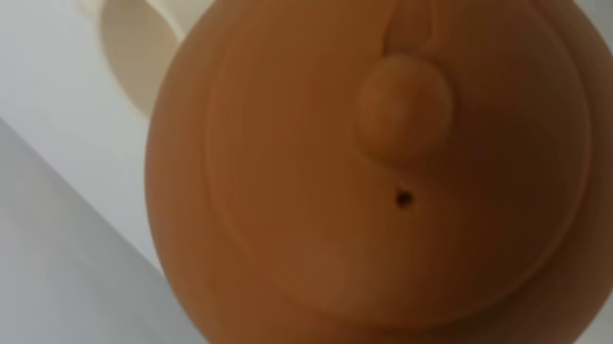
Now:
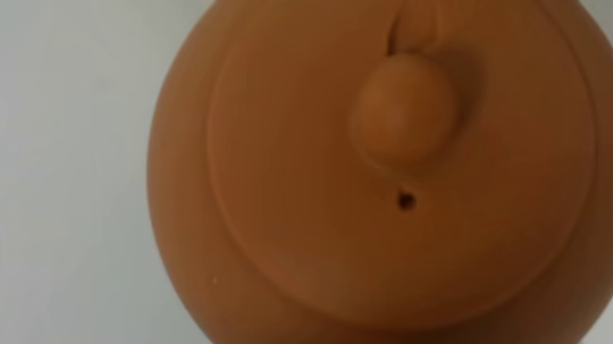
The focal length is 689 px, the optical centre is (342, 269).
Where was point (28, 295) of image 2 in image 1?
out of view
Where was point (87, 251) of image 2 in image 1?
out of view
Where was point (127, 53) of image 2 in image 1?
out of view
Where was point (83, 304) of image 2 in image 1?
out of view
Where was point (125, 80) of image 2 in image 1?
out of view
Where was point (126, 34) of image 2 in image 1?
out of view
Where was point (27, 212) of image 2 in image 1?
out of view
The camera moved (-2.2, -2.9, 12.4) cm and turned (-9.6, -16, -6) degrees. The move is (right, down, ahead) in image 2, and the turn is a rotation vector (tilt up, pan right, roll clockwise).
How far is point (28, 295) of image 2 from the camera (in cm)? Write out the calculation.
Match in image 1: out of view, so can't triangulate
Estimated depth ≈ 33.9 cm
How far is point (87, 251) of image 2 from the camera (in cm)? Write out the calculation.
Match in image 1: out of view, so can't triangulate
Estimated depth ≈ 34.7 cm
